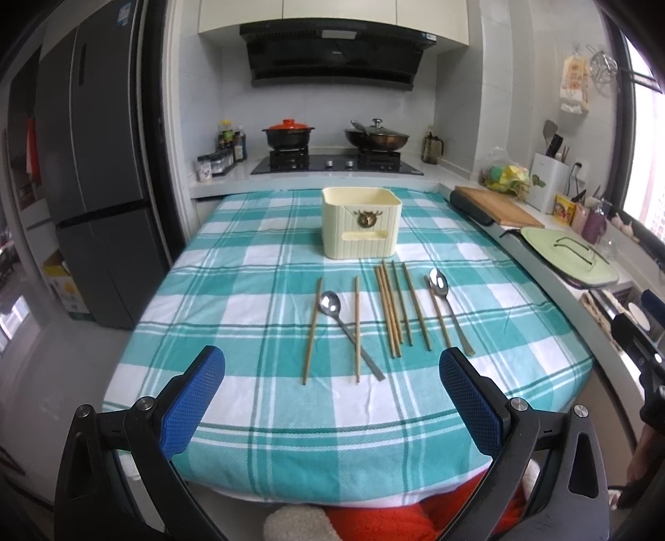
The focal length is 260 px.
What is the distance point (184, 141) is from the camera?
0.781 metres

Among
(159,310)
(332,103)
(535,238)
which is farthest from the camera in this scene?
(332,103)

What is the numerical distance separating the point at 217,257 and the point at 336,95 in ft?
3.912

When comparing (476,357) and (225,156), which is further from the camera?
(225,156)

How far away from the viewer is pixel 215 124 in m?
1.071

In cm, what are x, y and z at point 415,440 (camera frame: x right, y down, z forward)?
(9.7, 18.8, 23.9)

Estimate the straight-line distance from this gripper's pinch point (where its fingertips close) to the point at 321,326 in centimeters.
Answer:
26.5

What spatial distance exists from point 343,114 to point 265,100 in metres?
0.449

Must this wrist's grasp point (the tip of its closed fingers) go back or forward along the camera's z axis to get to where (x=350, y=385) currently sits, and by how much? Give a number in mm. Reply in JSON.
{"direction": "forward", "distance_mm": 175}

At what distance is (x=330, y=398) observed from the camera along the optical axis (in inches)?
11.40

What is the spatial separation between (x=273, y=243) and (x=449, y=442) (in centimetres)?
53.9

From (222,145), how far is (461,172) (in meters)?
1.222

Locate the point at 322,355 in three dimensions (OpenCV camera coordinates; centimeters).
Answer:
(-1.1, 11.1, 34.6)

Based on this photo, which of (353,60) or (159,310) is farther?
(353,60)

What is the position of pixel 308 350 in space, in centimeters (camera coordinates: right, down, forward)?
(-3.1, 10.5, 35.0)

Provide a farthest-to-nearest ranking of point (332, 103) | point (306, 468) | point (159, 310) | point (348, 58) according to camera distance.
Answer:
1. point (332, 103)
2. point (348, 58)
3. point (159, 310)
4. point (306, 468)

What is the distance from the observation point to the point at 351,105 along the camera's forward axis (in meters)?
1.221

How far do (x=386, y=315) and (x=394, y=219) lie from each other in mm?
210

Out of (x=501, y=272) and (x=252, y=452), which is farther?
(x=501, y=272)

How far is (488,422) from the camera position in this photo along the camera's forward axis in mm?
63

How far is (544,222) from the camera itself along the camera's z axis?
2.316 feet

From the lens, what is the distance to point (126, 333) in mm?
1232

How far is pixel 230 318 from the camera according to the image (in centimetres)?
39.7

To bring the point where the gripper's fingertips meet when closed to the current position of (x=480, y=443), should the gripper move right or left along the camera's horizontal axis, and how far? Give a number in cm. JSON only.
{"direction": "right", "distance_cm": 5.3}

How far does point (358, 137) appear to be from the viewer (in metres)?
1.033

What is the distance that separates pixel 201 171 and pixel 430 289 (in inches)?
37.03

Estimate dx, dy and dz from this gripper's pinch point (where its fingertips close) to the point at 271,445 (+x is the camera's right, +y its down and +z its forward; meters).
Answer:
(-0.065, 0.153, 0.103)
